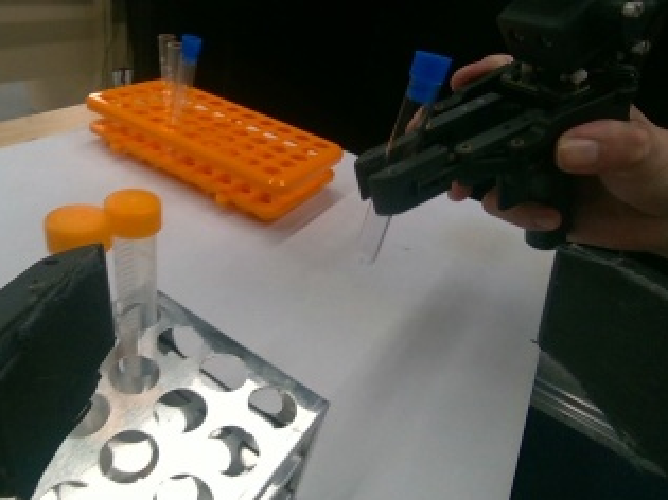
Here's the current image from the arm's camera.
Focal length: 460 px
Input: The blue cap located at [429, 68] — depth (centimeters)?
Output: 19.7
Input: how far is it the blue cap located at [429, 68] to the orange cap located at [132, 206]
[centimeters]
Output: 13.7
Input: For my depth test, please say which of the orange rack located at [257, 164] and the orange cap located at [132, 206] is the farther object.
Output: orange rack
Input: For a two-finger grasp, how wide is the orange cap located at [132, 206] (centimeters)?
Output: 1.9
